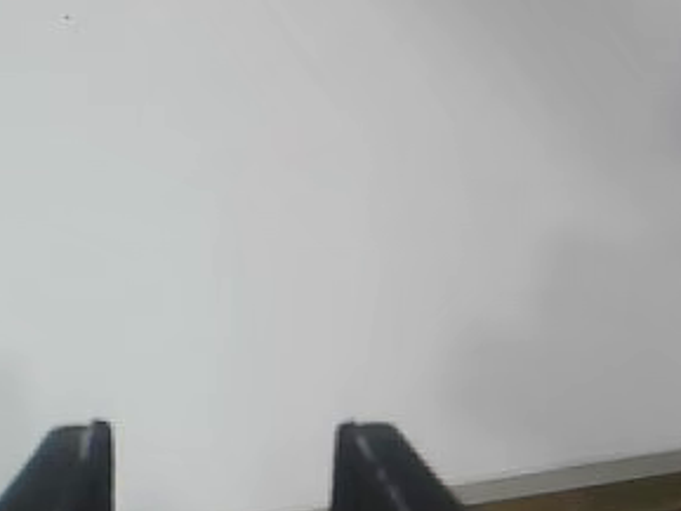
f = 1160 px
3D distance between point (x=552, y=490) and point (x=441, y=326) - 5.7 centimetres
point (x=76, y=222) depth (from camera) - 39.2 centimetres
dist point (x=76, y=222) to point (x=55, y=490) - 30.3 centimetres
